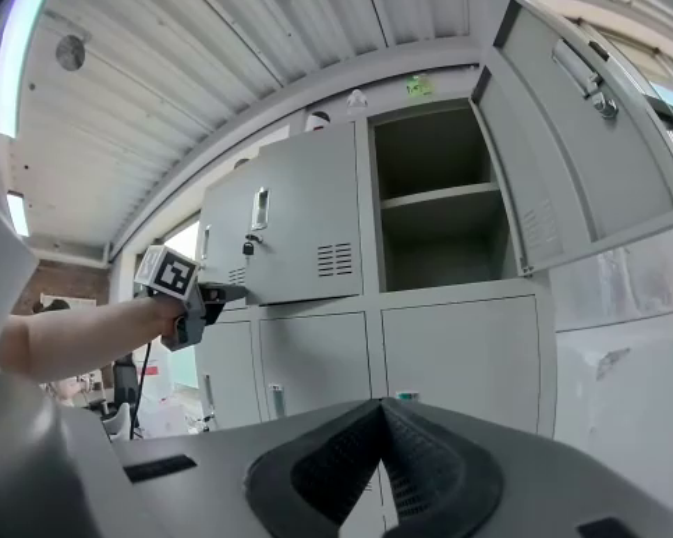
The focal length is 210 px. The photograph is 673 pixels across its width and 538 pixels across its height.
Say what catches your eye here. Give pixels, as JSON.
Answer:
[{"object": "open door", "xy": [583, 135]}]

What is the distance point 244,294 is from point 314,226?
201 mm

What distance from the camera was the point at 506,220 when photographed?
1.277ft

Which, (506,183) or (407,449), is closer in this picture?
(407,449)

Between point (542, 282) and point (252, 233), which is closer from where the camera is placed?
point (542, 282)

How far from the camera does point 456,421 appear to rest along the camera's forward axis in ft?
0.210

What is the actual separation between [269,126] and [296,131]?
0.310 meters

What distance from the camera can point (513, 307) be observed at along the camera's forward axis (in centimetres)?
25.1

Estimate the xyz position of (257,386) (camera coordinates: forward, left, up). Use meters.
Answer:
(0.450, 0.198, -0.270)

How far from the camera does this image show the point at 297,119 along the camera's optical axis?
1271 millimetres

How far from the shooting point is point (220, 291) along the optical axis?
0.374 meters

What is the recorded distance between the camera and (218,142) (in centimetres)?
148.0

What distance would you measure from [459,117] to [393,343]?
538mm

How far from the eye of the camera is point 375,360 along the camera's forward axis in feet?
1.106

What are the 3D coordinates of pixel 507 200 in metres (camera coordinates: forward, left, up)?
(0.284, -0.285, 0.130)

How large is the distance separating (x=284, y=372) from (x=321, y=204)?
0.367 m

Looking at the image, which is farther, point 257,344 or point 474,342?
point 257,344

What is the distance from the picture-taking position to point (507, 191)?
11.27 inches
